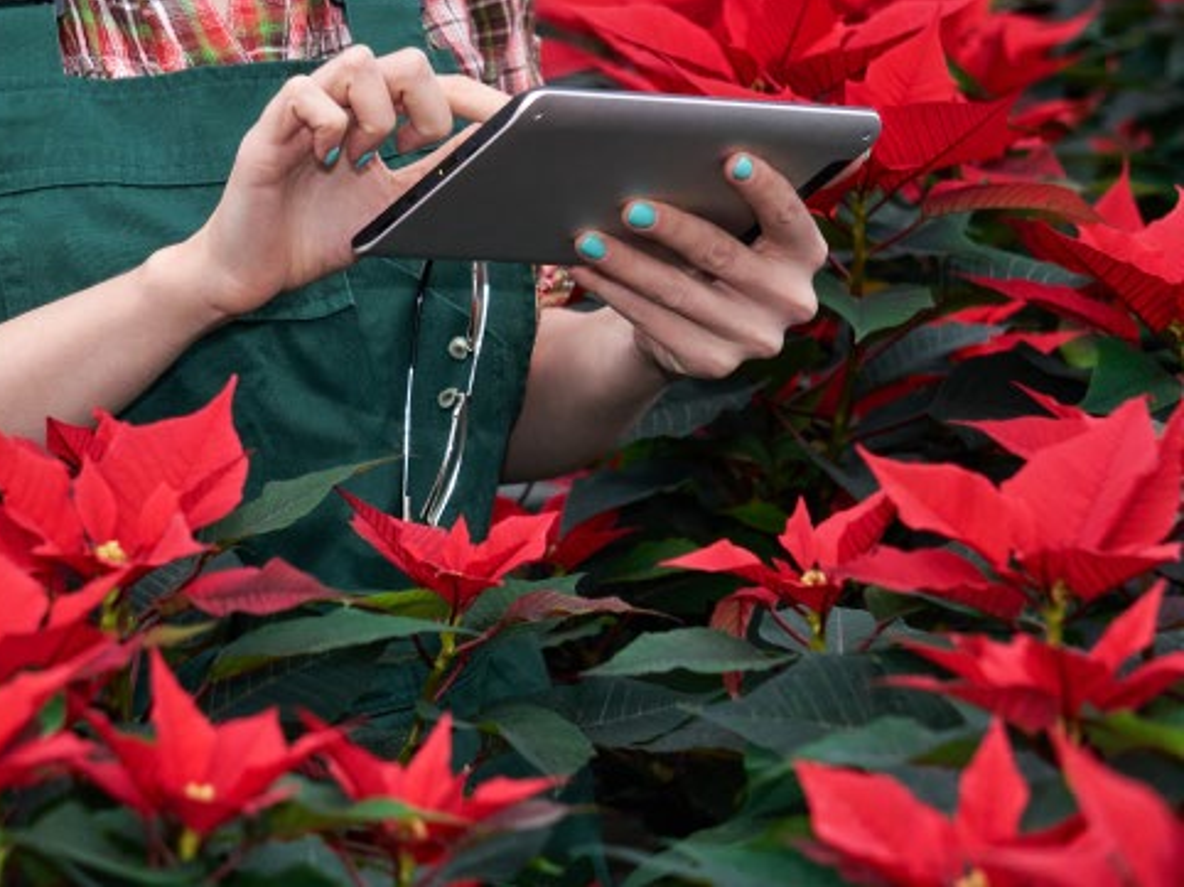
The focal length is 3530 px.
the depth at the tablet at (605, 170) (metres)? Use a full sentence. The distance from the camera to the tablet at (605, 170) is 1.44 metres.
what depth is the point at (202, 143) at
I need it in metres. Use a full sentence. The depth of the point at (202, 143) is 1.56 metres.
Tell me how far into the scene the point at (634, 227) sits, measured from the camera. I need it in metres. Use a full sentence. The distance from the camera to the point at (634, 227) is 1.48 metres.
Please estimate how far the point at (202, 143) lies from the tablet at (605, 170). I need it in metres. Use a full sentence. The tablet at (605, 170) lies at a distance from the point at (202, 143) of about 0.21 metres.
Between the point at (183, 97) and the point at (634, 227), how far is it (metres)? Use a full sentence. The estimated distance from the point at (183, 97) to the point at (634, 227) is 0.22 metres.
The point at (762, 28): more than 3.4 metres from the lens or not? no
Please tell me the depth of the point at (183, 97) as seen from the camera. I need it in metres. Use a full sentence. The point at (183, 97) is at a depth of 1.56 metres.
